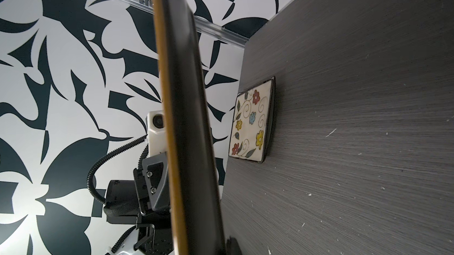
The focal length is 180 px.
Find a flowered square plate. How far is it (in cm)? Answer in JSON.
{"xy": [251, 124], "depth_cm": 56.0}
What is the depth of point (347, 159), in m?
0.299
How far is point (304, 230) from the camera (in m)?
0.356
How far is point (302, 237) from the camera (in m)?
0.357
